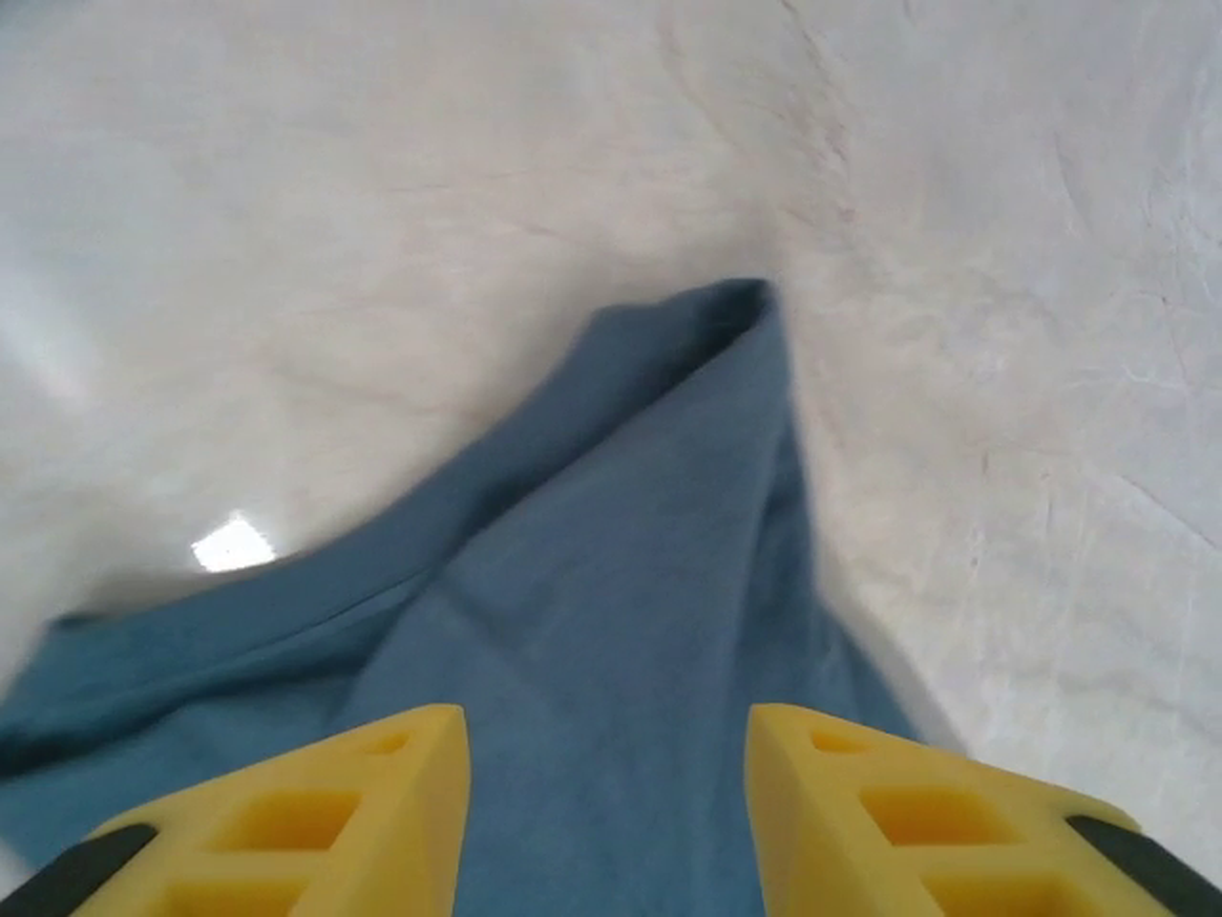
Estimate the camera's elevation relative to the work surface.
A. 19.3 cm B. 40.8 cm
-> A. 19.3 cm
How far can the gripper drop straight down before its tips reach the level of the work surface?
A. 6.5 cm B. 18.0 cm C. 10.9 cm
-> C. 10.9 cm
